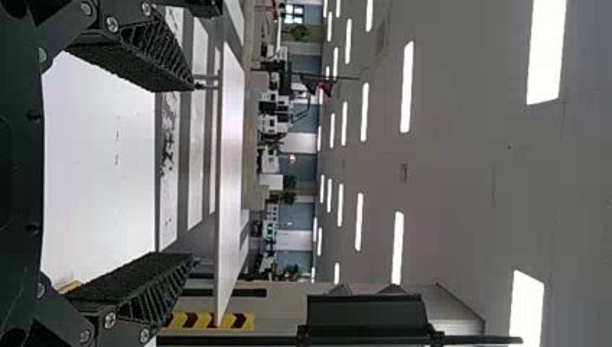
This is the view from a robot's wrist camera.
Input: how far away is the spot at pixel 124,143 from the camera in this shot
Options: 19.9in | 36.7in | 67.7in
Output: 19.9in
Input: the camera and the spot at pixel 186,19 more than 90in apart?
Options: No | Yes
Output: Yes
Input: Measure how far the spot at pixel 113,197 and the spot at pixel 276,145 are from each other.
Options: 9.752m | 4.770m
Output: 9.752m
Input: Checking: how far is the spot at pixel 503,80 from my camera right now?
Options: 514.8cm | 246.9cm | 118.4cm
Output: 246.9cm
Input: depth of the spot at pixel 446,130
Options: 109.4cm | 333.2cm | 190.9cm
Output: 333.2cm
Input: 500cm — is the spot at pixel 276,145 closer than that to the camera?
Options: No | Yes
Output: No
